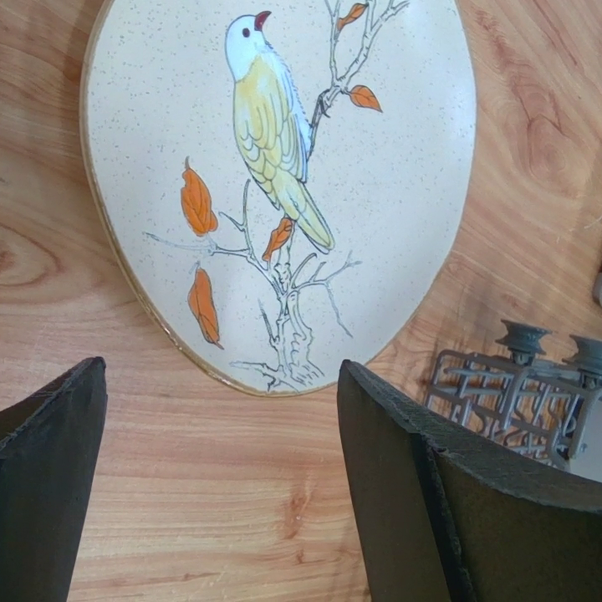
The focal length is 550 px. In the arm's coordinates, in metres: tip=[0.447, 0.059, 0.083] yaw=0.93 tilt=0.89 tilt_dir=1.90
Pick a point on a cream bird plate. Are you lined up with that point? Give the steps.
Cream bird plate: at (284, 164)
Going straight down, the gripper lands at: (114, 327)
Gap right in the image ≈ 0.071 m
Gap up in the image ≈ 0.063 m
Image right, in the arm's axes = (cos(yaw), sin(yaw)) = (cos(0.93), sin(0.93)) = (0.598, 0.802)
Image up, in the arm's axes = (-sin(yaw), cos(yaw)) = (-0.802, 0.598)
Move = gap right × image right + gap up × image up = 0.071 × (0.598, 0.802) + 0.063 × (-0.802, 0.598) = (-0.008, 0.095) m
New position = tip + move = (0.447, 0.059) + (-0.008, 0.095) = (0.439, 0.154) m
Length of the move = √((-0.008)² + 0.095²) = 0.095 m
Lined up (within 0.02 m)? 0.095 ≥ 0.02, so no
